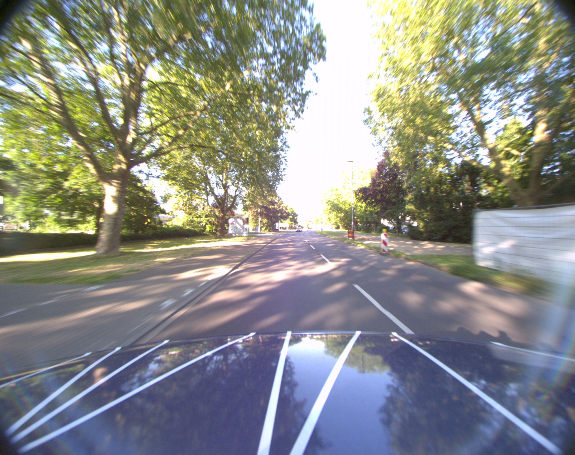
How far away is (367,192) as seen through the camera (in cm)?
3166

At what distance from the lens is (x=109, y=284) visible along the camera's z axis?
600cm

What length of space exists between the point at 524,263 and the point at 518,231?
0.81m

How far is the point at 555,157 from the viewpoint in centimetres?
1326

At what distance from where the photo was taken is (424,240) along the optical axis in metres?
17.2

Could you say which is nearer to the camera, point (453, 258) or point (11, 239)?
point (453, 258)

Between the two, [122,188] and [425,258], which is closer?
[425,258]

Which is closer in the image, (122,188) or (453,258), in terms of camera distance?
(453,258)

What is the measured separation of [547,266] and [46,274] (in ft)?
47.1

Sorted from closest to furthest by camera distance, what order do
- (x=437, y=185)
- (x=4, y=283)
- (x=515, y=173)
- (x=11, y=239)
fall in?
(x=4, y=283) → (x=11, y=239) → (x=515, y=173) → (x=437, y=185)

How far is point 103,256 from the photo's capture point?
10.2 m

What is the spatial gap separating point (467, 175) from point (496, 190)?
9.30ft

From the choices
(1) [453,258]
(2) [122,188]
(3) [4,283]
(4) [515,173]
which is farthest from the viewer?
(4) [515,173]

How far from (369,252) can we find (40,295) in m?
12.3

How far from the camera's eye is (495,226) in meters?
5.90

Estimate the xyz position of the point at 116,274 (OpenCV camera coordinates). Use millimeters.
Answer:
(-5890, 1607, 7073)

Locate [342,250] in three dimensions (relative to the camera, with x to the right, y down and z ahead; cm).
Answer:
(324, 138, 1206)

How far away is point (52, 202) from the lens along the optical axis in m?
18.4

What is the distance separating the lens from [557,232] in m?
4.44

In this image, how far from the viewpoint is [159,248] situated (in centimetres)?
1558

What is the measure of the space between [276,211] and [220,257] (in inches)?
1665

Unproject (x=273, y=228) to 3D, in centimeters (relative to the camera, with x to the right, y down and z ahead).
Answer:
(-429, 37, 5996)

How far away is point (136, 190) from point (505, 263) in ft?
82.6
